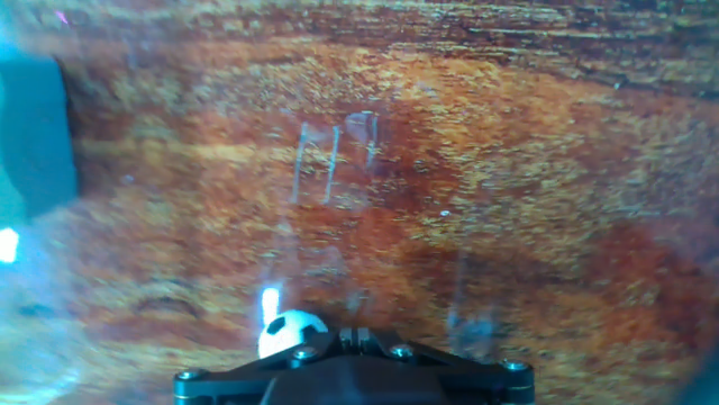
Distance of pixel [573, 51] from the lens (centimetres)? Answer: 22.2 centimetres
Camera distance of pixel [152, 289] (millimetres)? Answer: 267 millimetres
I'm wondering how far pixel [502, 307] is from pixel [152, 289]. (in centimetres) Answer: 18.1 centimetres
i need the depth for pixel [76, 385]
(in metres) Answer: 0.286 metres
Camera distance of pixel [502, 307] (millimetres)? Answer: 256 millimetres
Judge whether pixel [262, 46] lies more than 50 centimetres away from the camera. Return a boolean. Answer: false
